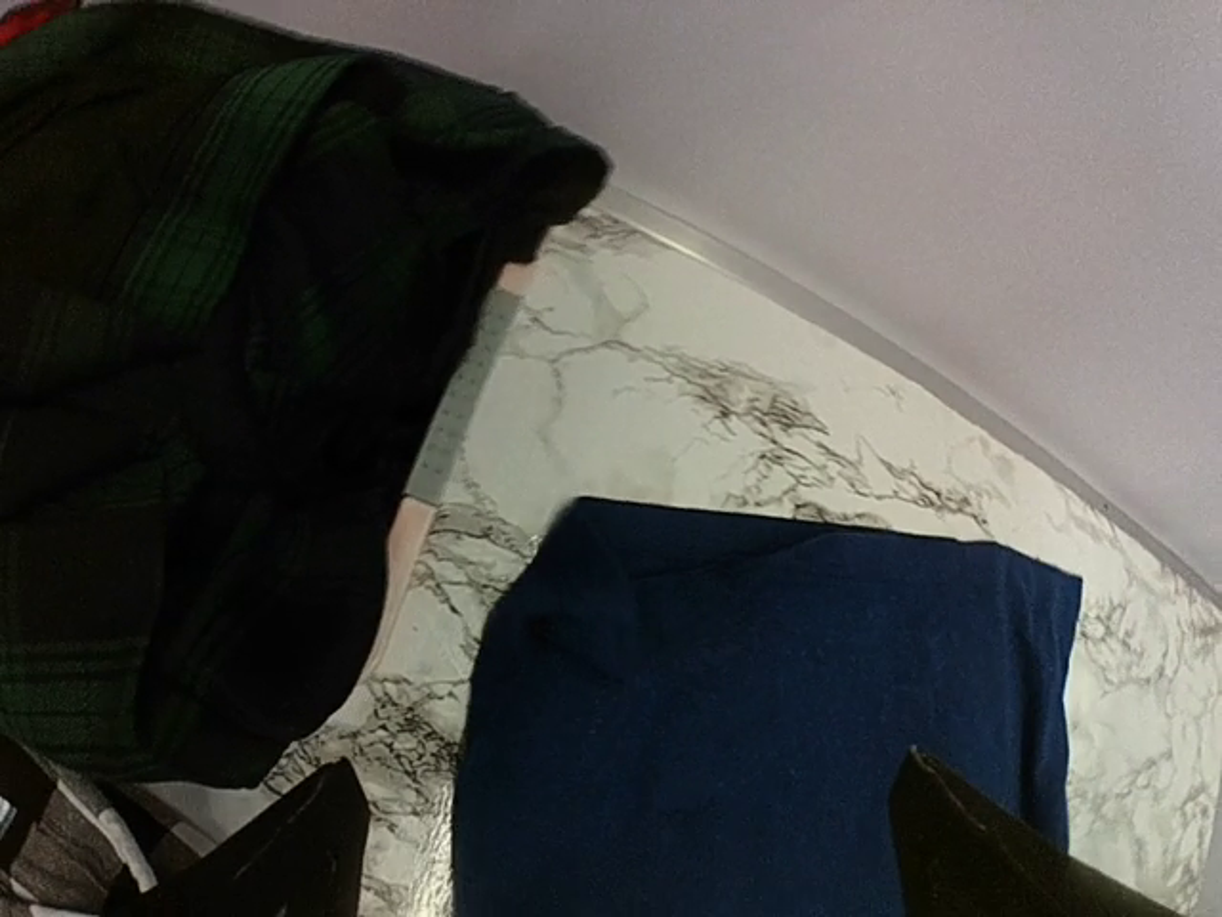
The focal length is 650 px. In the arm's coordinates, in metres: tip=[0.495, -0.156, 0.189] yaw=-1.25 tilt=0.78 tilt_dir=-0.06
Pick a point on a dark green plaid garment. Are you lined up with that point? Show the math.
Dark green plaid garment: pixel (191, 383)
Going straight down, the gripper lands at: (484, 711)
Offset right in the image ≈ -0.119 m
Offset up in the image ≈ 0.109 m
Image right, in the arm's axes = (cos(yaw), sin(yaw)) = (cos(-1.25), sin(-1.25)) = (0.315, -0.949)
Image up, in the arm's axes = (-sin(yaw), cos(yaw)) = (0.949, 0.315)
Move = offset right × image right + offset up × image up = -0.119 × (0.315, -0.949) + 0.109 × (0.949, 0.315) = (0.066, 0.147) m
New position = tip + move = (0.495, -0.156) + (0.066, 0.147) = (0.561, -0.009) m
Length of the move = √(0.066² + 0.147²) = 0.161 m
Lined up (within 0.02 m)? 0.161 ≥ 0.02, so no
